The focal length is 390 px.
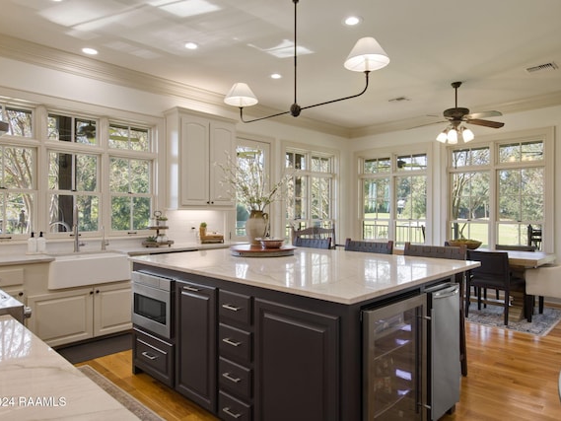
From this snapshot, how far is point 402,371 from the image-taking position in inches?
78.9

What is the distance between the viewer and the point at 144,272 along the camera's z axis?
2964 mm

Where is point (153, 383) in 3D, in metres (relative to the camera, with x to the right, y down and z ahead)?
(-0.95, 1.30, 2.94)

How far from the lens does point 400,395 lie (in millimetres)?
1985

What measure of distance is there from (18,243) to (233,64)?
9.47ft

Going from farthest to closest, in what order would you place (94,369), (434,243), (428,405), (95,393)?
(434,243) → (94,369) → (428,405) → (95,393)

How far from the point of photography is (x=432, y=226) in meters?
6.56

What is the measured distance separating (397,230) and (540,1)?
4655 millimetres

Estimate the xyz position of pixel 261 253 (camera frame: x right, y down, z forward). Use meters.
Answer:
(-0.15, 0.34, 3.06)

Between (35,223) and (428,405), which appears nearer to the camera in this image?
(428,405)

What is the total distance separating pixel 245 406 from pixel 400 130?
595cm

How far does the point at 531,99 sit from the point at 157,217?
17.7ft

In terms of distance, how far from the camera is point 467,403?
2545mm

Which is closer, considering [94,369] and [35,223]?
[94,369]

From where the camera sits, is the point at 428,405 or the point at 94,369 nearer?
the point at 428,405

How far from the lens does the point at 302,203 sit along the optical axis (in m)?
6.94

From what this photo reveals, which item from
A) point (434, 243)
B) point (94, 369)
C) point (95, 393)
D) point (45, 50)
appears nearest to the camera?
point (95, 393)

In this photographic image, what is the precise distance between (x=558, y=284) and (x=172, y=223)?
4.60 metres

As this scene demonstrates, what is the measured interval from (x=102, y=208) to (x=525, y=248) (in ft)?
17.8

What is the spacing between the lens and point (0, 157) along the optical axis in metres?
3.92

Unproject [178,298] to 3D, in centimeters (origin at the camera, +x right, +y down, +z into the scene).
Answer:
(-68, 59, 261)

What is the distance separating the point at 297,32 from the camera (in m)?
3.52

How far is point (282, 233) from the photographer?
6397 mm
